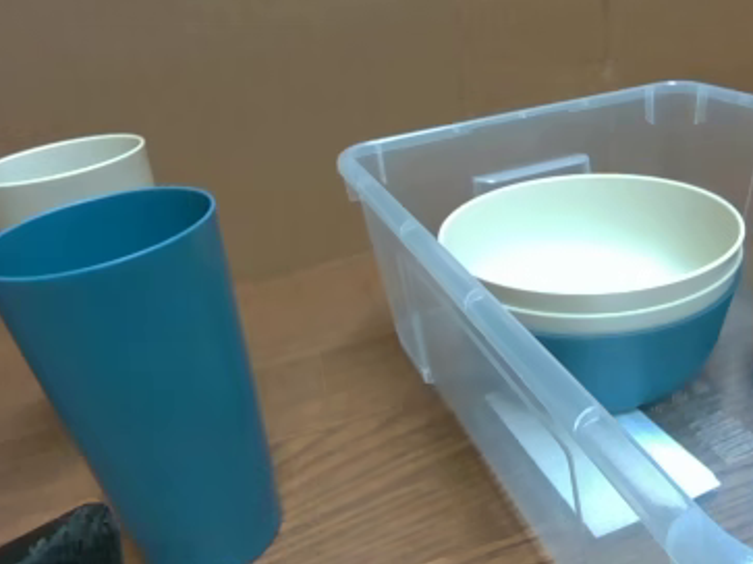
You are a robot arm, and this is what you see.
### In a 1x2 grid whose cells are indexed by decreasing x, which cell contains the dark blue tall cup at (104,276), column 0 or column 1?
column 1

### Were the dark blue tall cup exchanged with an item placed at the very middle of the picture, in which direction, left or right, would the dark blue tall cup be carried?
right

